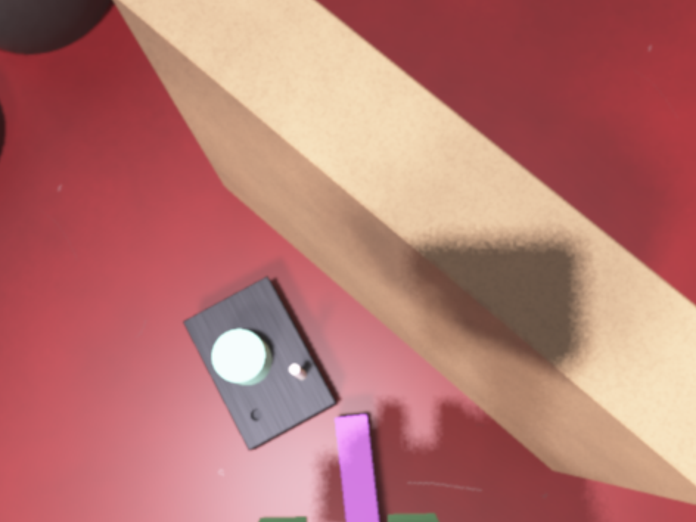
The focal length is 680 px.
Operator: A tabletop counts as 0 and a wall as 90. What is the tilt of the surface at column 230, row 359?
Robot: approximately 0°
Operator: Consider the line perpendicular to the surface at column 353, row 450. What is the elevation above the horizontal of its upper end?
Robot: approximately 90°
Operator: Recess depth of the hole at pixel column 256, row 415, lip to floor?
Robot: approximately 0.006 meters
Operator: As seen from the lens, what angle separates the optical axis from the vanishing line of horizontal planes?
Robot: approximately 76°
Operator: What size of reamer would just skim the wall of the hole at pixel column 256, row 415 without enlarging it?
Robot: approximately 0.005 meters
